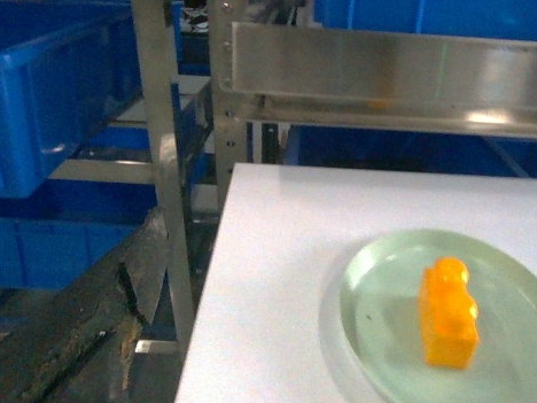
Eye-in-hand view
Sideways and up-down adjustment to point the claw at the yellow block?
I'd say 8.7cm right and 19.8cm down.
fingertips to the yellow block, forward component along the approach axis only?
13.8cm in the pointing direction.
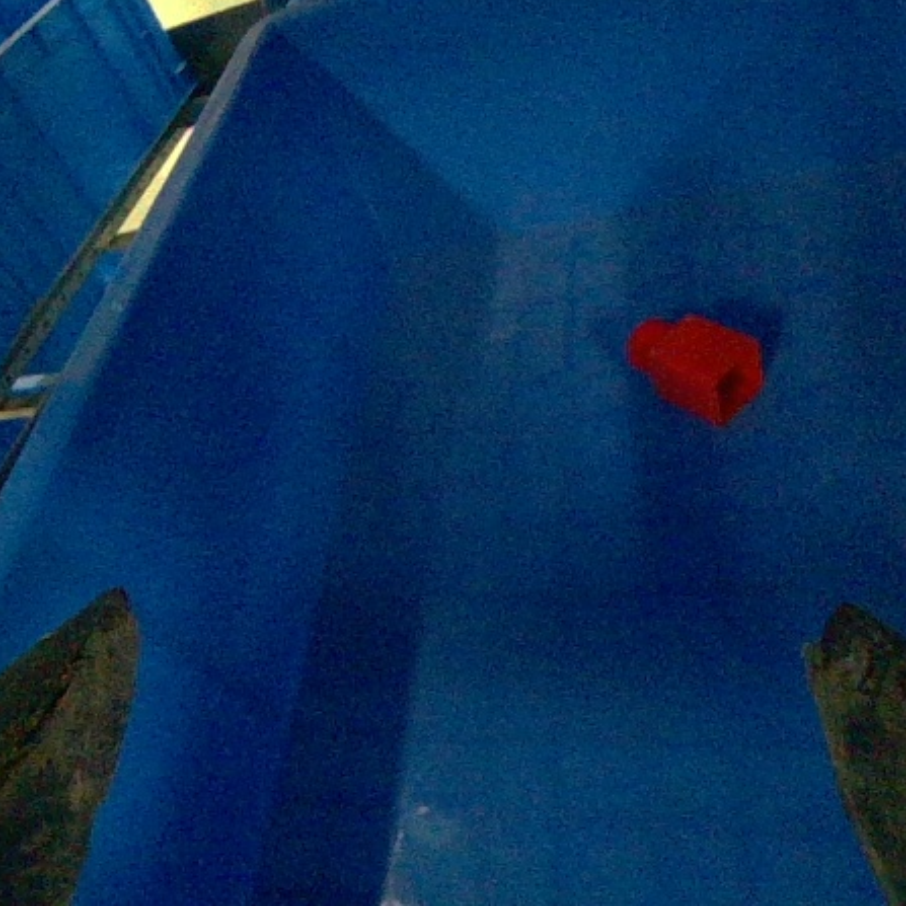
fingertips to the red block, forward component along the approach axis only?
25.4cm in the pointing direction.
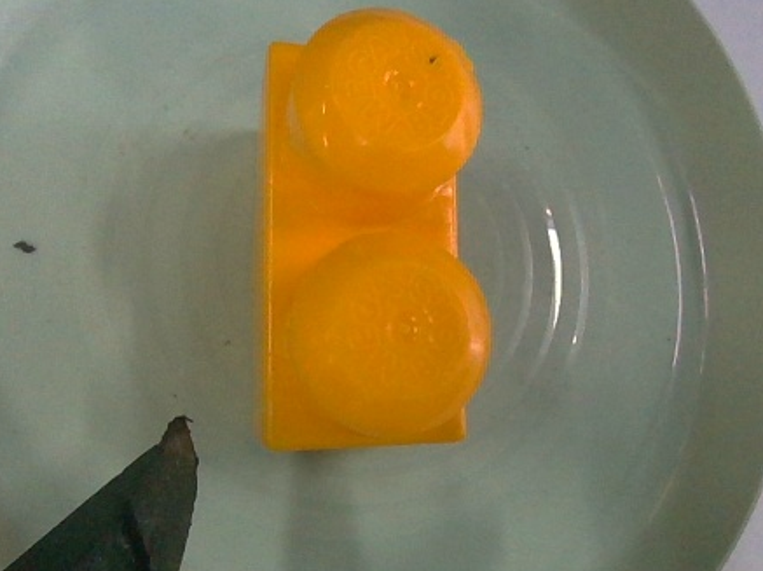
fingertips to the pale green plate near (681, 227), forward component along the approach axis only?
7.4cm in the pointing direction.
